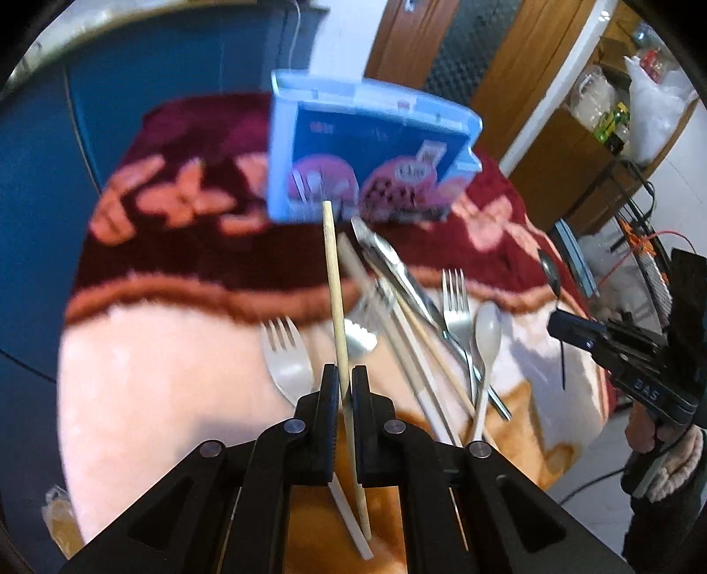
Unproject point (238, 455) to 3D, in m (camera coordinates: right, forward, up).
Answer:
(-0.033, 0.070, -0.047)

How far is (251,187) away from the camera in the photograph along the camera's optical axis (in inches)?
9.18

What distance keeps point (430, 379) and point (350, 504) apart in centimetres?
9.7

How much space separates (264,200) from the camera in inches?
9.22

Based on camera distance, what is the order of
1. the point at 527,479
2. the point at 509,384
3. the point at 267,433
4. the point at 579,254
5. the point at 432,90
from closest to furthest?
the point at 527,479 < the point at 267,433 < the point at 509,384 < the point at 579,254 < the point at 432,90

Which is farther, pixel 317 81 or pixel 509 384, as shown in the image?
pixel 509 384

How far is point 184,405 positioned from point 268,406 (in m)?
0.053

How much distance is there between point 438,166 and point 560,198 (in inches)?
39.07

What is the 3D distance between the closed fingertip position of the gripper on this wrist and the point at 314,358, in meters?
0.043

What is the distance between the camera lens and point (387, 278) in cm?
20.4

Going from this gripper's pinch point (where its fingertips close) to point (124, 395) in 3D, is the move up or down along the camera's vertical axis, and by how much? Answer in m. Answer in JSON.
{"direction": "down", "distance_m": 0.025}

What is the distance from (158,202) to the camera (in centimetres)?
20.3

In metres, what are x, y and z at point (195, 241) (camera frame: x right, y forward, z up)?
(-0.118, 0.185, 0.047)

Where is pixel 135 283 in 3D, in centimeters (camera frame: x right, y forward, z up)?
(-15.8, 15.7, 1.4)

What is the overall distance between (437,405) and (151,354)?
0.193m

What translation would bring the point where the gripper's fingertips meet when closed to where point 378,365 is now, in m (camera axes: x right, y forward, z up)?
(0.020, 0.045, -0.007)

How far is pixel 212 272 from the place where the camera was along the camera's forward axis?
0.580 feet

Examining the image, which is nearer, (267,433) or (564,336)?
(267,433)

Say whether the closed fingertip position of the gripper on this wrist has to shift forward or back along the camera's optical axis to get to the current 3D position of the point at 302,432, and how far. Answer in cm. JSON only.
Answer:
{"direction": "back", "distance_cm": 5.4}

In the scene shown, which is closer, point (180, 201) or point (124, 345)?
point (124, 345)

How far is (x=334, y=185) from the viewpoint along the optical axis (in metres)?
0.188

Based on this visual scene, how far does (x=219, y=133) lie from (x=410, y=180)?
246 mm

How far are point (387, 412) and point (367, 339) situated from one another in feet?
0.298

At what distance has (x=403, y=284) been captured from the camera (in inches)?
8.04

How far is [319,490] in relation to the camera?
5.13 inches

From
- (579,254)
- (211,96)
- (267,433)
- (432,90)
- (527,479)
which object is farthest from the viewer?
(432,90)

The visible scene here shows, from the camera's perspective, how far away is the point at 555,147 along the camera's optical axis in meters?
0.769
